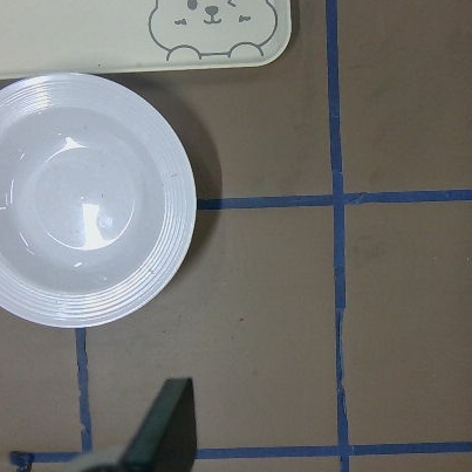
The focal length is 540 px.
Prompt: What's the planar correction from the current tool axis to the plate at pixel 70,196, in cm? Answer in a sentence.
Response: The end effector points straight at the plate at pixel 70,196 after shifting 23.9 centimetres to the left and 1.5 centimetres up.

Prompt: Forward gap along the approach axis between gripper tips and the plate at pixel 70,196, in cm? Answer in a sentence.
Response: Counting only the direction the gripper points, the plate at pixel 70,196 is ahead of the jaw tips by 34.3 centimetres.

